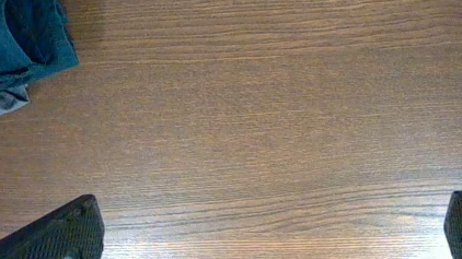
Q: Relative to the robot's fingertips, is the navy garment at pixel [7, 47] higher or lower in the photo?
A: The navy garment at pixel [7, 47] is higher in the photo.
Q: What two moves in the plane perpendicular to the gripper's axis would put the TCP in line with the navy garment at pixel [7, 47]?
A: Move the gripper 22.5 cm left and 2.7 cm down.
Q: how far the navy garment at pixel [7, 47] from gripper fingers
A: 30.7 cm from the fingertips.
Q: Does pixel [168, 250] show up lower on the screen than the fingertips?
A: Yes.
